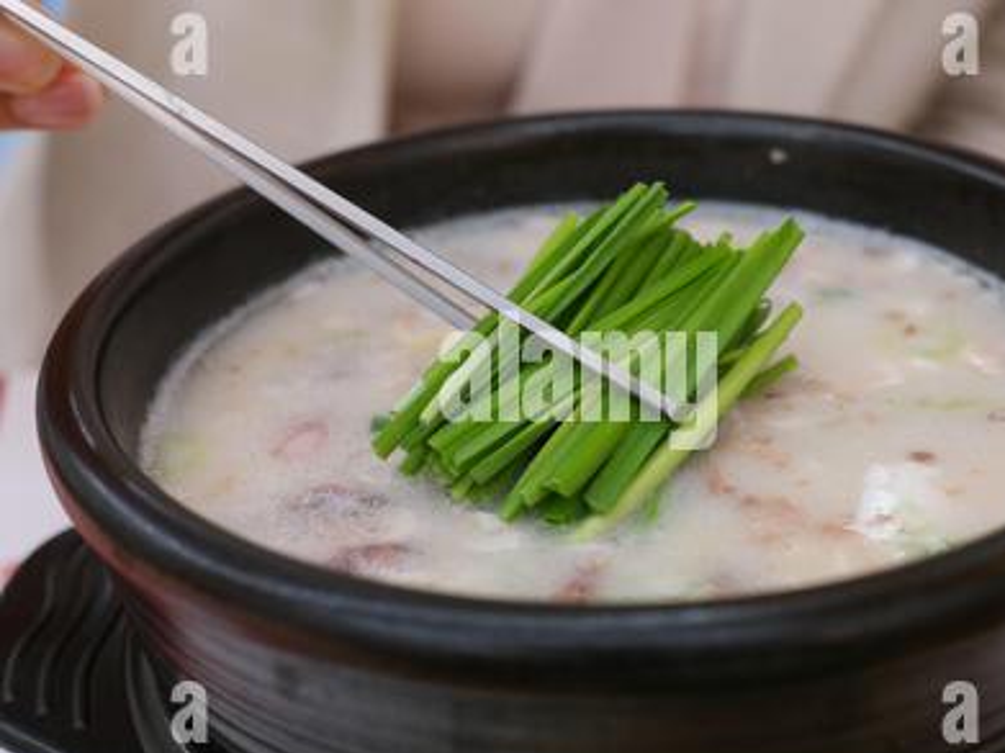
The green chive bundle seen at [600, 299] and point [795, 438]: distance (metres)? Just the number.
0.035
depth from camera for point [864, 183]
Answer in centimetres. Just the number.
39.8
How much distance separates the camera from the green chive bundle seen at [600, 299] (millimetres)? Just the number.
347
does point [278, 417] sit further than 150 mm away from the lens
yes
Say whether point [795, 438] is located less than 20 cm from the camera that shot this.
no
